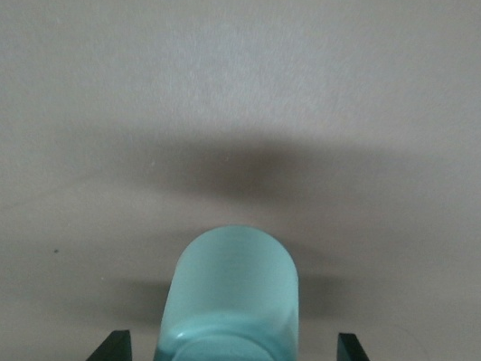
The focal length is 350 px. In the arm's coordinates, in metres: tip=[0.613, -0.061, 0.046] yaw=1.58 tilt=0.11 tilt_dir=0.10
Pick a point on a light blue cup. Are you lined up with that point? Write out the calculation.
Light blue cup: at (225, 357)
Going straight down, the gripper lands at: (237, 341)
Gap right in the picture: about -0.002 m
Gap up in the picture: about 0.016 m, ignoring height (the point only appears below the landing spot because of the viewpoint)
Picture right, in the arm's axes = (cos(yaw), sin(yaw)) = (cos(1.58), sin(1.58)) = (-0.009, 1.000)
Picture up, in the arm's axes = (-sin(yaw), cos(yaw)) = (-1.000, -0.009)
Move = gap right * picture right + gap up * picture up = -0.002 * (-0.009, 1.000) + 0.016 * (-1.000, -0.009) = (-0.016, -0.002) m
New position = tip + move = (0.613, -0.061) + (-0.016, -0.002) = (0.597, -0.063) m
Distance to move = sqrt((-0.016)^2 + (-0.002)^2) = 0.016 m
Lined up (within 0.02 m)? 0.016 < 0.02, so yes
